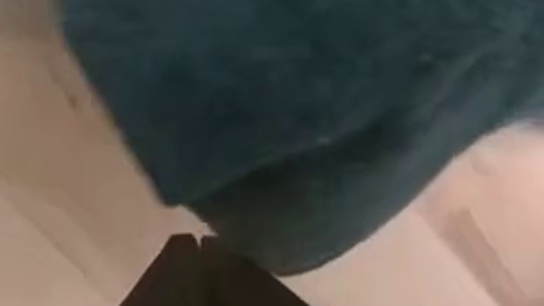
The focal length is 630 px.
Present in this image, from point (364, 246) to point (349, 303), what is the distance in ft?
0.06

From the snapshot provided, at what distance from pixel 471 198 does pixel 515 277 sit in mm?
34

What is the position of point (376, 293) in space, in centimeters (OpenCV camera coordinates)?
(3.4, 4.8, 22.4)

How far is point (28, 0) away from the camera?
0.17 metres

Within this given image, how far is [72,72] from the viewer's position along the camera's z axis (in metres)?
0.18

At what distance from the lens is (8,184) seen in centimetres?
17.4

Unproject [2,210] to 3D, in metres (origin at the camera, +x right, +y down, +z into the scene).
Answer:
(-0.079, 0.017, 0.173)

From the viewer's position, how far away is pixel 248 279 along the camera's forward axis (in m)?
0.09

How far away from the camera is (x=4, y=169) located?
173mm

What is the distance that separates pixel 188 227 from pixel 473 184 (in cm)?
10.4

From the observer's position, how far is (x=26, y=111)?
176 millimetres

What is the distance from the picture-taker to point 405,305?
0.23 metres

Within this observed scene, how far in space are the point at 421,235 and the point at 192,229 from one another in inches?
3.22

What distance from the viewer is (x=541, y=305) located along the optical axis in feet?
0.82

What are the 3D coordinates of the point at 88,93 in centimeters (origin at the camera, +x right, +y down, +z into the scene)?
(-5.5, -1.8, 18.3)

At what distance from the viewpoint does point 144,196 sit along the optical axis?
191mm
